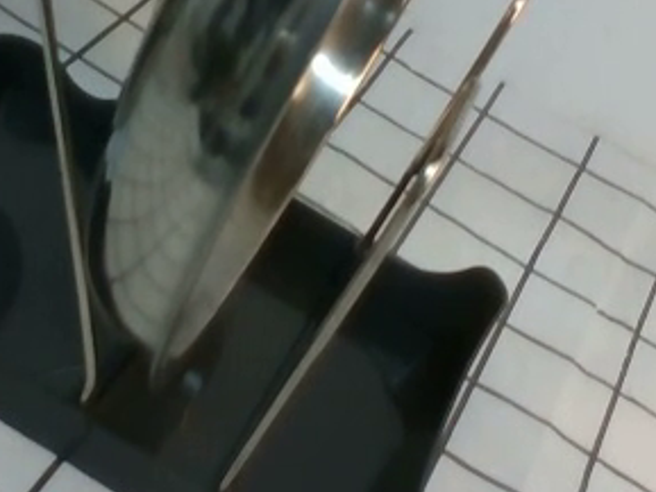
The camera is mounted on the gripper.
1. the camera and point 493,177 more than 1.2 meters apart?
no
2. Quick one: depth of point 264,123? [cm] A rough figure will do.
29 centimeters
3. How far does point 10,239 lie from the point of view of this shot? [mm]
450 millimeters
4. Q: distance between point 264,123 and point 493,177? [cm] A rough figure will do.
32 centimeters
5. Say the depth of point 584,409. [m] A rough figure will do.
0.51 meters
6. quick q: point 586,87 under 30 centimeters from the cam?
no
